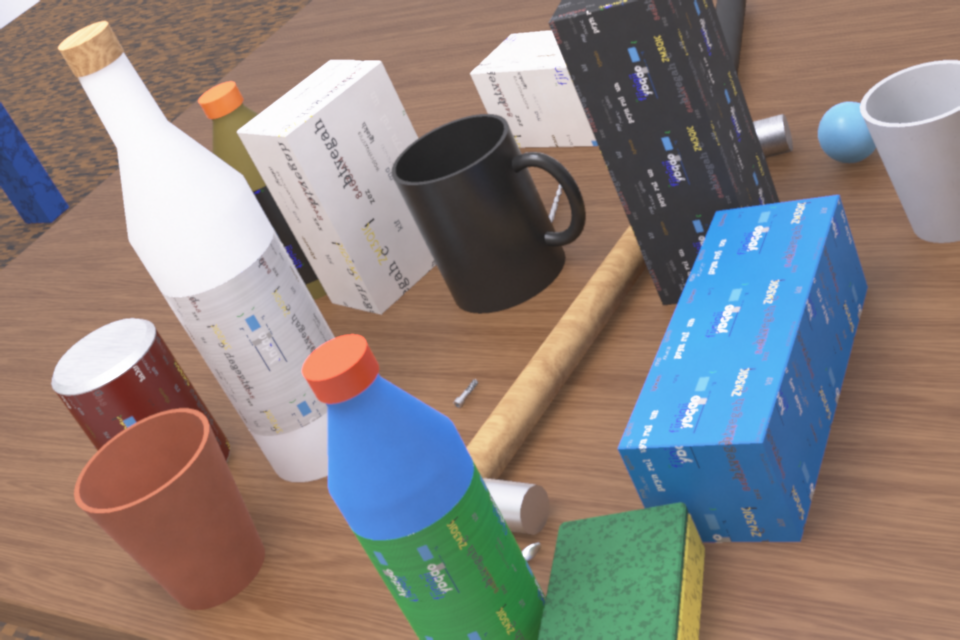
Operator: In terms of distance from the camera, by what margin does the mug @ 486,212 exceed the bottle @ 420,505?
a: 315 mm
b: 189 mm
Robot: a
Operator: Can you tell how far pixel 945,108 is from the camera?
a: 393 mm
b: 811 mm
Robot: b
Operator: Report the point-to-point distance between the bottle @ 420,505 and the mug @ 486,212.
a: 166 mm
b: 350 mm
c: 78 mm
d: 37 mm
Robot: b
